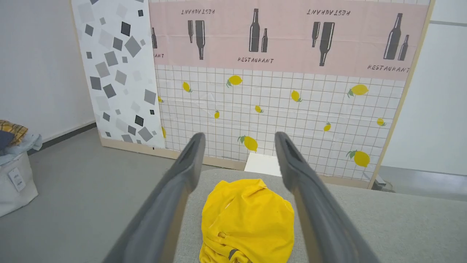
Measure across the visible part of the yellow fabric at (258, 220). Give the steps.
Actual span ≈ 17.0 cm
Edges: (201, 220), (293, 220)
Apparent span = 293 − 201 = 92 px
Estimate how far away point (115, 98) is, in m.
1.126
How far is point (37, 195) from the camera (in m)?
0.886
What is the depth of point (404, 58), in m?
0.711
